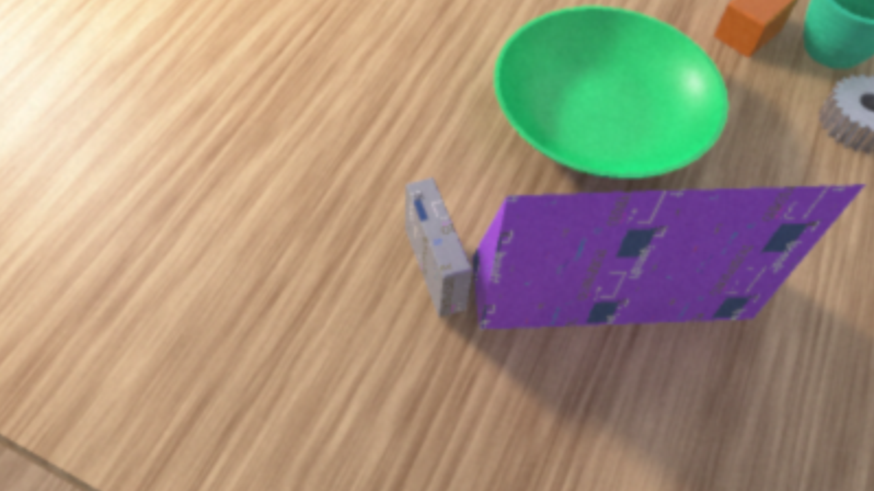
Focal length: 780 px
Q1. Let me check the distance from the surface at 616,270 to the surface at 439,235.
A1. 82 mm

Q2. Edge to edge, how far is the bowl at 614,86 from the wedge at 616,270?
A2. 36 mm

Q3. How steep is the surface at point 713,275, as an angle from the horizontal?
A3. 90 deg

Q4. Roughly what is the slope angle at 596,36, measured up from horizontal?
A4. 42 deg

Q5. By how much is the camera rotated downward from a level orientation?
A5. 58 deg

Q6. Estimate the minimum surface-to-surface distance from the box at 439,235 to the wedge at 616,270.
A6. 6 mm

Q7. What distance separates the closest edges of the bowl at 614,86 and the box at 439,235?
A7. 62 mm

